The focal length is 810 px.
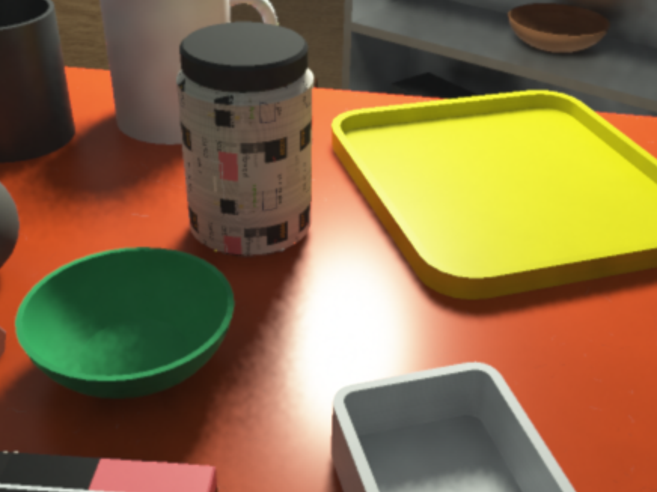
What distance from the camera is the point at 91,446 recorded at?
36.2 cm

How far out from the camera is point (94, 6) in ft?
5.86

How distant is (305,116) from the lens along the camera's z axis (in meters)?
0.45

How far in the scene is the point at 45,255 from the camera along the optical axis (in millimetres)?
482

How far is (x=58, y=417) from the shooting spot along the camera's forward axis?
375 mm

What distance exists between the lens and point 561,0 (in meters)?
1.45

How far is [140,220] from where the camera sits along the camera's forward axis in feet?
1.69

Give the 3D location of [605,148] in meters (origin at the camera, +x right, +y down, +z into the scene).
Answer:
(0.208, -0.073, 0.608)

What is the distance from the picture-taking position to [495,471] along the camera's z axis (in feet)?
1.15

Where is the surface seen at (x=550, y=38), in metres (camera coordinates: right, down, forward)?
(0.357, -0.333, 1.304)

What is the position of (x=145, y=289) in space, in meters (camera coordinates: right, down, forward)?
(-0.097, 0.023, 0.434)

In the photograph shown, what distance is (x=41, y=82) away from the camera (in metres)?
0.56
